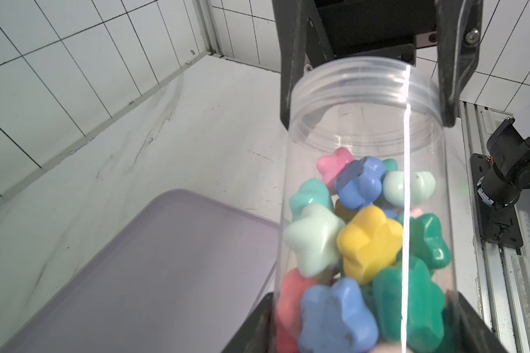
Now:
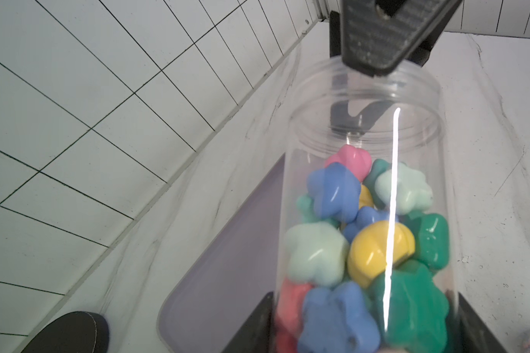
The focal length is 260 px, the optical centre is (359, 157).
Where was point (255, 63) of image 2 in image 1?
[119, 88]
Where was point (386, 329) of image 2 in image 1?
moved
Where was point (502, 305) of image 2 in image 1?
hidden
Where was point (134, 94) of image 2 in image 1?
out of view
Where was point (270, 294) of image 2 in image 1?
on the gripper
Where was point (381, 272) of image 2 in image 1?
moved
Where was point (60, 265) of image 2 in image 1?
out of view
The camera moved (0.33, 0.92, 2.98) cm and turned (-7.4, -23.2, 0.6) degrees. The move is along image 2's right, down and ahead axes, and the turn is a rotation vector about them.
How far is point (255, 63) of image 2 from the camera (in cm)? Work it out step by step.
Same point in image 1: (119, 88)
Lens distortion: small
Without the rotation = (119, 88) rotated by (7.4, 23.2, -0.6) degrees = (261, 72)
Parallax in y = 72 - 63 = 9 px, too small to triangulate
Estimated depth: about 61.6 cm
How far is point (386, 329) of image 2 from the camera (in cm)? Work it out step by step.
Same point in image 1: it moved, so can't triangulate
Estimated depth: about 6.0 cm
